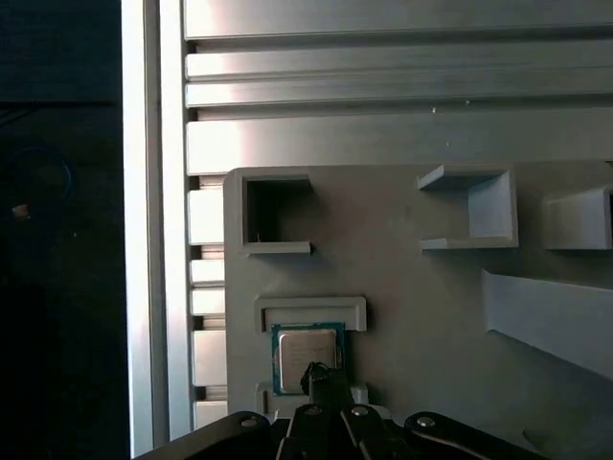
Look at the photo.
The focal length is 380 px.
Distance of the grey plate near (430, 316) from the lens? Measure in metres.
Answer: 0.207 metres
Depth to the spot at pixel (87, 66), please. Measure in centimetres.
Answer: 109.4 centimetres
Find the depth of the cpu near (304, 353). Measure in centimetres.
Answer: 19.3 centimetres
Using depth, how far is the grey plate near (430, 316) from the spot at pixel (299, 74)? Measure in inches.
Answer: 6.2 inches
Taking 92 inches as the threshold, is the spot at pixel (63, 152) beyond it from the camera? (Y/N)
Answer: N
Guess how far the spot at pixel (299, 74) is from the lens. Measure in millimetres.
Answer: 220 millimetres
